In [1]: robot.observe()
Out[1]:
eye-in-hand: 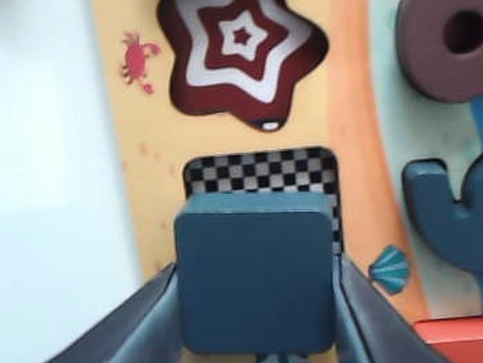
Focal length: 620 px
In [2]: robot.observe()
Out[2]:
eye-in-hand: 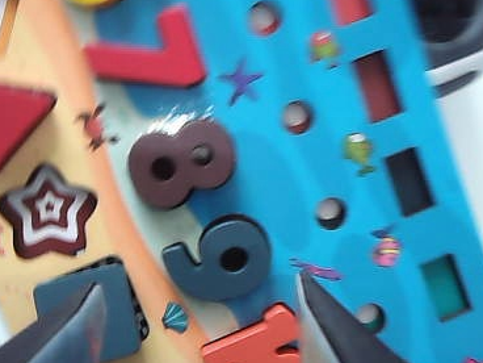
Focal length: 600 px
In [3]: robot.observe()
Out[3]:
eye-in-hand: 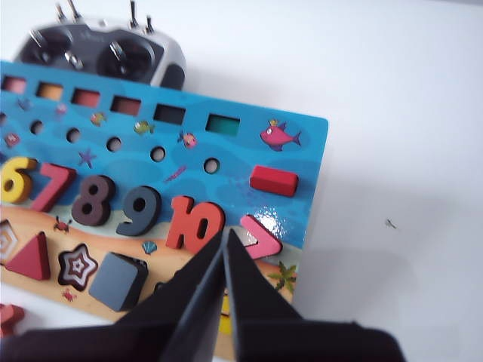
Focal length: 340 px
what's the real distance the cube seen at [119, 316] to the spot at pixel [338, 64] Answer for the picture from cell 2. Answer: ~12.7 cm
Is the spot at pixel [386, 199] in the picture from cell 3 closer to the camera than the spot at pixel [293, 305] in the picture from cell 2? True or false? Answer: false
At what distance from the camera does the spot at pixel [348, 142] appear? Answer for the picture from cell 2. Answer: ~23.9 cm
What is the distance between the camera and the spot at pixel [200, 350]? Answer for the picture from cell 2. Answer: ~24.0 cm
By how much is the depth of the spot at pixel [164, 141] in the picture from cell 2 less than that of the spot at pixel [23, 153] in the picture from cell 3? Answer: 5.9 cm
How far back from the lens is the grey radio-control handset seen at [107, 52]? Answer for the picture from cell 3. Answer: ~31.2 cm
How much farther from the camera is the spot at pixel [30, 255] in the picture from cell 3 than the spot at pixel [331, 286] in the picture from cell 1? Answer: 14.9 cm
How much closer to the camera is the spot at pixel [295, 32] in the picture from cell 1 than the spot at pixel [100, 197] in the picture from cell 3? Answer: 11.9 cm
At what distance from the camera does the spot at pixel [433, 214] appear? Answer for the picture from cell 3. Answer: ~27.0 cm
